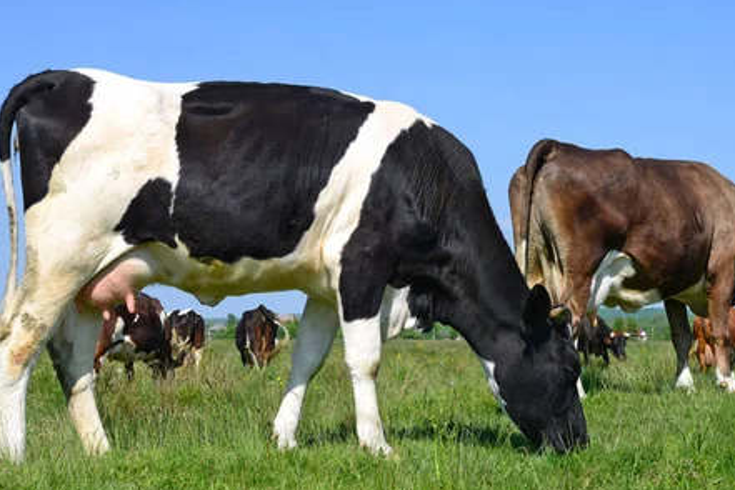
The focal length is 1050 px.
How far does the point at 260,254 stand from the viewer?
7489mm

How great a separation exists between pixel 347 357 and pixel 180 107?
84.5 inches

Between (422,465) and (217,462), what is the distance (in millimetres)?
1308

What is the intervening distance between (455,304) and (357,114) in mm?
1625

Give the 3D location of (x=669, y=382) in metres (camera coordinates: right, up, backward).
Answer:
(3.93, -1.79, -13.52)

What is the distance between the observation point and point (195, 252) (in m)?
7.38

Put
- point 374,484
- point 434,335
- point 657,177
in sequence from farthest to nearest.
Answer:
point 434,335, point 657,177, point 374,484

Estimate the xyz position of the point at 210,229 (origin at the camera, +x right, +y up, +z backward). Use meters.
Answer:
(-1.08, 0.11, -7.35)

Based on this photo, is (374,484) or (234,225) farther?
(234,225)

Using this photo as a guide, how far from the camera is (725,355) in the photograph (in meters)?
12.7

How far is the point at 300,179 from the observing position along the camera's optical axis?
756 cm

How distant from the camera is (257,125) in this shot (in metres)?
7.70

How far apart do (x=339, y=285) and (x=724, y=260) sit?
7.59 m

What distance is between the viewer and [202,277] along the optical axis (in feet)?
24.9

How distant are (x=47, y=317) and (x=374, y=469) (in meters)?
2.57

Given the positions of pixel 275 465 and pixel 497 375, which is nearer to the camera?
pixel 275 465

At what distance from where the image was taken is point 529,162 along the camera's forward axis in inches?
471

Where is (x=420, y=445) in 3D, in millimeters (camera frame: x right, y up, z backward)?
(383, -1444, -7536)

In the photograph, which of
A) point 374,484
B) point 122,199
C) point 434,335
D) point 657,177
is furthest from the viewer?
point 434,335

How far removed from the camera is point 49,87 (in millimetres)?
7731

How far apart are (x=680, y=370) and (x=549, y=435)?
6.23 m

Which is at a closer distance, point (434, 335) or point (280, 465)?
point (280, 465)

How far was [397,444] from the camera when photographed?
7.84 meters
